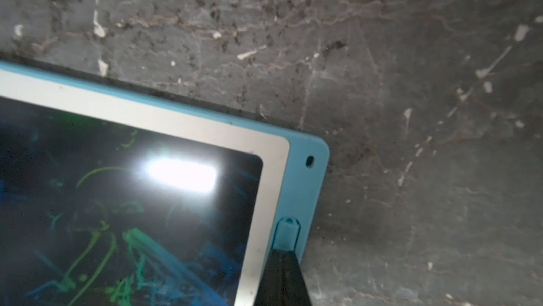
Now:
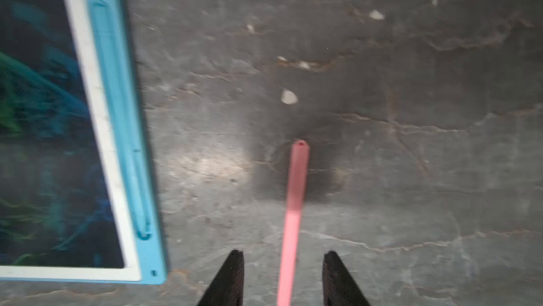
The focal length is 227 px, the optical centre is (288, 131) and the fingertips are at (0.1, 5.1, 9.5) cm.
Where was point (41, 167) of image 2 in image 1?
out of view
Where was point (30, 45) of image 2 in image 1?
[188, 237]
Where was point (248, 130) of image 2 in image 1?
out of view
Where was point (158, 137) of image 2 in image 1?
out of view
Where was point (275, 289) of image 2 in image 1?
out of view
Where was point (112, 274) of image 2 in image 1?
out of view
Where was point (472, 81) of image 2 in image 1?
out of view
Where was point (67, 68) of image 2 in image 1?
[221, 267]
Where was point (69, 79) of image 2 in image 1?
[220, 277]
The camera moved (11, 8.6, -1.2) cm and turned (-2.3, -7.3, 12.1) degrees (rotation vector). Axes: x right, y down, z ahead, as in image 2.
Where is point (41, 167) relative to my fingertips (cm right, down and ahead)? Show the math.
Match in image 1: out of view, so can't triangulate
Estimated depth ≈ 13.2 cm
Right of the camera = (x - centre x) × depth / focal length = (41 - 288) × 13.2 / 227 = -14.4 cm
Down from the camera = (y - centre y) × depth / focal length = (167 - 131) × 13.2 / 227 = 2.1 cm
Offset = (right, down, depth) - fingertips = (-14.4, 2.1, 13.2) - (0.1, 5.1, 9.5) = (-14.5, -3.0, 3.7) cm
Between the fingers? no
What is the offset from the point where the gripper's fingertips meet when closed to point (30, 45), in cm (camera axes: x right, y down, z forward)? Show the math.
Match in image 1: (188, 237)
Lens distortion: small
Without the rotation = (188, 237) rotated by (2.3, 7.3, -12.1) degrees = (244, 237)
Parallax in x = 244 - 30 = 214 px
Pixels from centre = 244 - 288 = -44 px
Depth = (focal length × move right - pixels from centre × move ahead) / parallax = (227 × 11 - (-44) × (-1.2)) / 214 = (2497 - 52.8) / 214 = 2444.2 / 214 = 11.4 cm
Right of the camera ≈ -13.0 cm
Down from the camera ≈ -4.0 cm
Offset = (right, down, depth) - fingertips = (-13.0, -4.0, 11.4) - (0.1, 5.1, 9.5) = (-13.1, -9.1, 1.9) cm
Between the fingers? no
